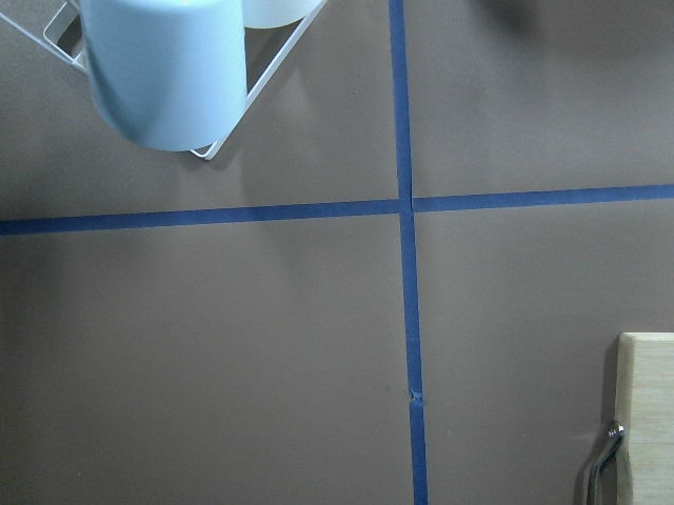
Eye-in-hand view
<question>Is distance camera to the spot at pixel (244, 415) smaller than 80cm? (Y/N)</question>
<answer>Y</answer>
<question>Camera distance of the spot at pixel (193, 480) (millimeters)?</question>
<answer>339mm</answer>
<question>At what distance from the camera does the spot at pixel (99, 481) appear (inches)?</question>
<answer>13in</answer>
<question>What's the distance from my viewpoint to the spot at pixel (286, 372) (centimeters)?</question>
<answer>34cm</answer>
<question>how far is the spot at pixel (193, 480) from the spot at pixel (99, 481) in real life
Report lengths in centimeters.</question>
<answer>6cm</answer>
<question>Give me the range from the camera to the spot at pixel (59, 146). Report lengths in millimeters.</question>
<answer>325mm</answer>
